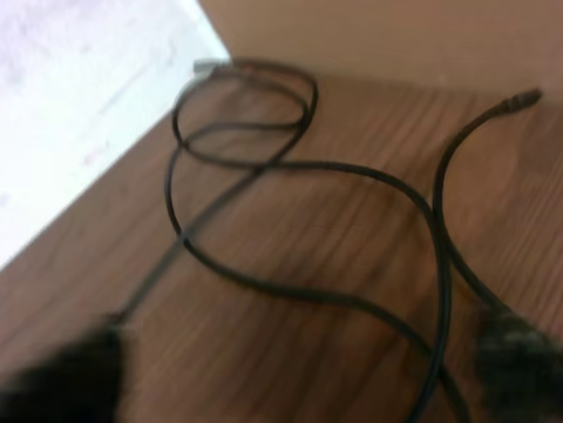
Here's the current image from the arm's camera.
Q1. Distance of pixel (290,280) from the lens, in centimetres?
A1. About 22.3cm.

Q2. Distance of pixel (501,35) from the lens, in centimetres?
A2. About 21.0cm.

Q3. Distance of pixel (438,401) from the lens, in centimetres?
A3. About 15.4cm.

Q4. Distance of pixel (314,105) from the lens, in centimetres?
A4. About 32.4cm.

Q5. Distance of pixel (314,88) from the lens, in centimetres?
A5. About 33.9cm.

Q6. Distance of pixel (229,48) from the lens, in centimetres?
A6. About 40.9cm.

